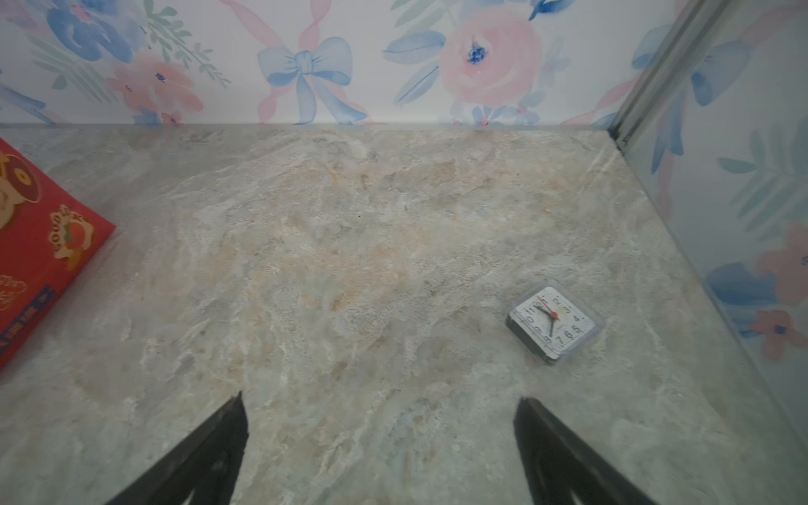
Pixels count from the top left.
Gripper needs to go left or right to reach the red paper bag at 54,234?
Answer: Compared with the jaws, the red paper bag at 54,234 is off to the left.
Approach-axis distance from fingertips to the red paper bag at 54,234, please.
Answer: The forward distance from the fingertips along the tool axis to the red paper bag at 54,234 is 8.1 inches.
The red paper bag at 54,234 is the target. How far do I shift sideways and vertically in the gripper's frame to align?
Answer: Aligning the claw with the red paper bag at 54,234 in the gripper frame takes 12.9 inches to the left and 0.9 inches down.
